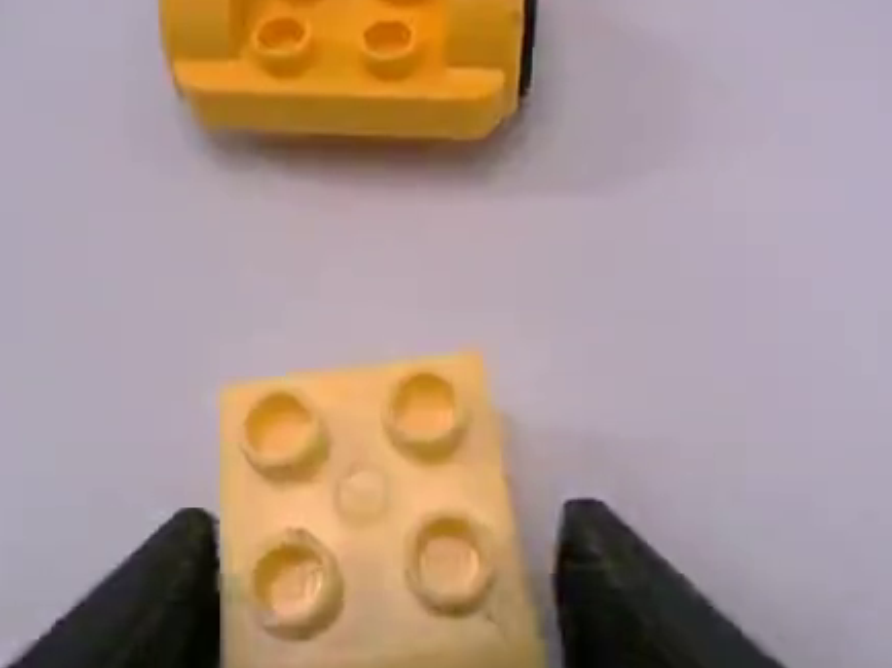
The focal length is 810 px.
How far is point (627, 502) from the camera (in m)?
0.106
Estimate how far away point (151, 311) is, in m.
0.126
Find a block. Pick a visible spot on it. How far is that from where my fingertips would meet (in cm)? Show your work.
Where the fingertips would meet: at (392, 549), depth ≈ 9.5 cm
Block: at (381, 656), depth ≈ 7.9 cm
Ahead = object depth − fingertip depth = 7.9 − 9.5 = -1.6 cm
Right of the fingertips ≈ -0.1 cm
Down from the fingertips ≈ 0.5 cm
Distance = √(ahead² + right² + down²) = √((-1.6)² + (-0.1)² + 0.5²) = 1.7 cm
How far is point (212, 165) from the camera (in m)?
0.141
